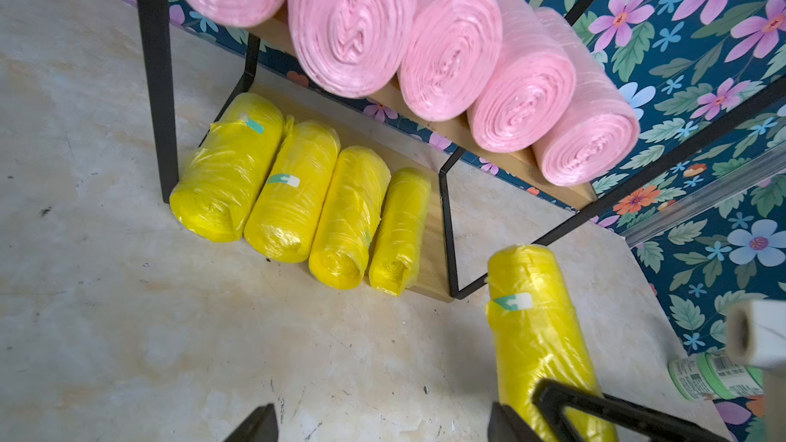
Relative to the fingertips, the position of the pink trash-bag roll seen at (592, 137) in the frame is higher.
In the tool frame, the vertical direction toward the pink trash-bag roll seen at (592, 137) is up.
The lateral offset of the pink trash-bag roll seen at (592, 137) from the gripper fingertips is 11.7 centimetres to the right.
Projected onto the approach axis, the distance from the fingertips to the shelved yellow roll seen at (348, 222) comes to 17.1 centimetres.
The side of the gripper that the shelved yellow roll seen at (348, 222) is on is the left.
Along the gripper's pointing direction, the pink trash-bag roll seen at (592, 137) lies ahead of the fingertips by 11.5 centimetres.
